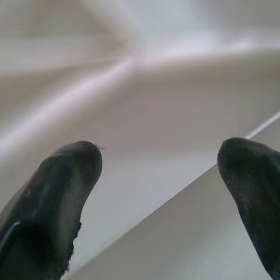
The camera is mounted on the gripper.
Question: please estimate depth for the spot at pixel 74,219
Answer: 2.9 in

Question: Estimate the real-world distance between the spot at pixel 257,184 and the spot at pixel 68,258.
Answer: 2.5 in

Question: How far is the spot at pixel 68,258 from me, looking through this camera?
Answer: 2.9 in

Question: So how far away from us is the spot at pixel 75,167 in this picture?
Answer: 2.9 in

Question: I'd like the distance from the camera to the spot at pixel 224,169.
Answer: 3.7 in

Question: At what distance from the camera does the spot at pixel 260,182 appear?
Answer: 2.8 in

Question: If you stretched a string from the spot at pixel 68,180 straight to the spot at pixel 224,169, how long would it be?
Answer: 2.4 in

